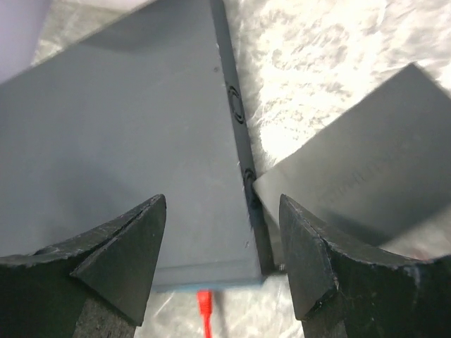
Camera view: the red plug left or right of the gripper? Left.
